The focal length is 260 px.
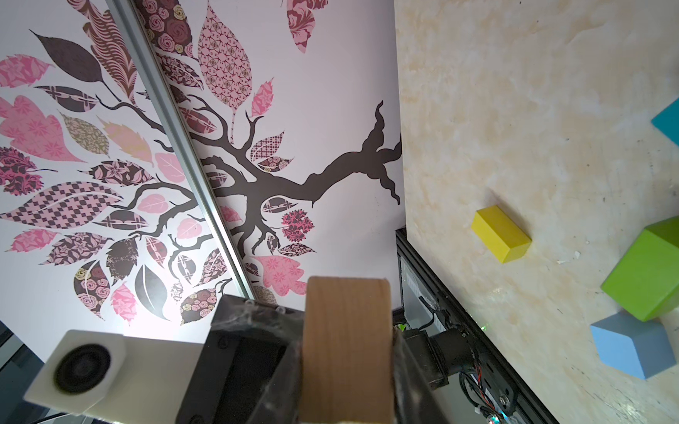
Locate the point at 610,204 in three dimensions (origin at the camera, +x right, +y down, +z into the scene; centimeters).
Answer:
(22.0, -0.6, 20.7)

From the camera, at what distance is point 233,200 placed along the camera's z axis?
0.603 m

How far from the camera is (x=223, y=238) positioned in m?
0.612

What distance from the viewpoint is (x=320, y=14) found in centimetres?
49.3

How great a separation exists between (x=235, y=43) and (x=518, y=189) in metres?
0.521

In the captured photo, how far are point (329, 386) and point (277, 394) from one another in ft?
0.059

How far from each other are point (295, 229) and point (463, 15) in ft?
1.697

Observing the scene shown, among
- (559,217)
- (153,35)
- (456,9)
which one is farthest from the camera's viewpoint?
(153,35)

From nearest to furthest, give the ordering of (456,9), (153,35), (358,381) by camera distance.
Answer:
1. (358,381)
2. (456,9)
3. (153,35)

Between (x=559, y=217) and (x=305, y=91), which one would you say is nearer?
(x=559, y=217)

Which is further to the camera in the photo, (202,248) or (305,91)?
(202,248)

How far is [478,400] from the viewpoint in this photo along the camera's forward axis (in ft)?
1.619

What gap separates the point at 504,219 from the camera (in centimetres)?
31.5

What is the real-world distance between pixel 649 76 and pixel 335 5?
1.584 ft

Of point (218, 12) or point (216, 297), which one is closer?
point (218, 12)

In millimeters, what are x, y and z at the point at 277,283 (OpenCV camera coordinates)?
(-172, 183, 721)

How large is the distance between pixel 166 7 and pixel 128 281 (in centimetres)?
55.3

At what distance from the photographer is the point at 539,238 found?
280 millimetres

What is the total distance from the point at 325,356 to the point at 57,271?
0.793m

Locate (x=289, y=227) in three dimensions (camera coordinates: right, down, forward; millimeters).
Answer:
(-128, 37, 661)

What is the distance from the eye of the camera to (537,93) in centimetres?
24.2

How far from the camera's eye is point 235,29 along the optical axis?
18.68 inches

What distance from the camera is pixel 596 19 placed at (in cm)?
18.5
